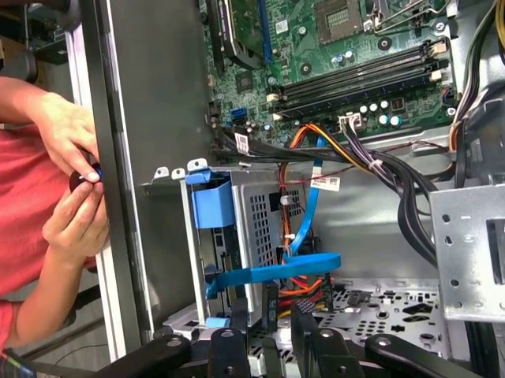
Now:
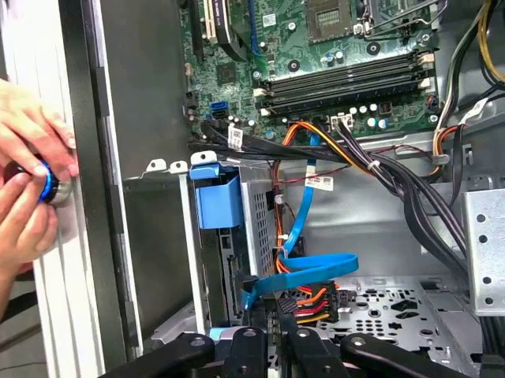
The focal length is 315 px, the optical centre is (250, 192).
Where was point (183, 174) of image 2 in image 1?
[182, 180]
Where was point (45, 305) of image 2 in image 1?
[105, 294]
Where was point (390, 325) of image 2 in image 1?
[393, 327]
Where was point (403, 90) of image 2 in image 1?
[415, 85]
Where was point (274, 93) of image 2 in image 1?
[287, 97]
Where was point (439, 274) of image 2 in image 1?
hidden
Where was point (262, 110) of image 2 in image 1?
[274, 115]
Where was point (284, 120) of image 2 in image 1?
[296, 122]
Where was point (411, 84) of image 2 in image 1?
[421, 78]
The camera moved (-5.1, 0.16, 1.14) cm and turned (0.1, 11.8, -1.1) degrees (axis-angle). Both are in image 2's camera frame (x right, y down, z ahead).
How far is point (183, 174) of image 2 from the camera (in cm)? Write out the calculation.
Same point in image 1: (182, 180)
Lens distortion: small
With the camera's turn undone = (182, 180) rotated by (-0.1, -11.8, 1.1) degrees = (110, 178)
Parallax in x = 110 - 183 = -73 px
Pixels from centre = 110 - 250 = -140 px
Depth = (focal length * move right - pixels from centre * move ahead) / parallax = (315 * (-5.1) - (-140) * 1.14) / (-73) = (-1606.5 - (-159.6)) / (-73) = -1446.9 / (-73) = 19.8 cm
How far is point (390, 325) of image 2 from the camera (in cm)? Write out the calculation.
Same point in image 1: (393, 327)
Lens distortion: small
With the camera's turn undone = (393, 327) rotated by (-0.1, -11.8, 1.1) degrees = (318, 321)
Parallax in x = 318 - 390 = -72 px
Pixels from centre = 318 - 250 = 68 px
Depth = (focal length * move right - pixels from centre * move ahead) / parallax = (315 * (-5.1) - 68 * 1.14) / (-72) = (-1606.5 - 77.52) / (-72) = -1684.02 / (-72) = 23.4 cm
